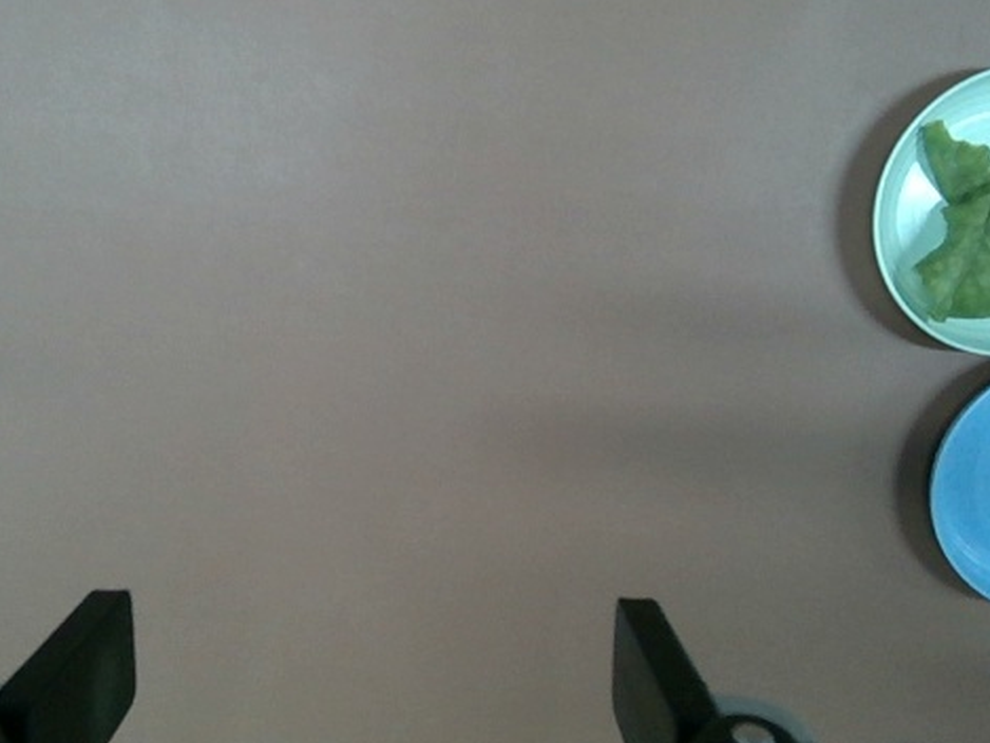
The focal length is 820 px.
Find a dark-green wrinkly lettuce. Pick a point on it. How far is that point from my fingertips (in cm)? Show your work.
Where the fingertips would meet: at (375, 637), depth ≈ 16.4 cm
Dark-green wrinkly lettuce: at (976, 271), depth ≈ 55.9 cm
Forward = object depth − fingertip depth = 55.9 − 16.4 = 39.5 cm
Right of the fingertips ≈ 38.9 cm
Down from the fingertips ≈ -10.1 cm
Total distance = √(forward² + right² + down²) = √(39.5² + 38.9² + (-10.1)²) = 56.4 cm
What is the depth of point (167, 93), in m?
0.575
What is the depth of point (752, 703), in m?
0.631
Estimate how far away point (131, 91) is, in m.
0.575
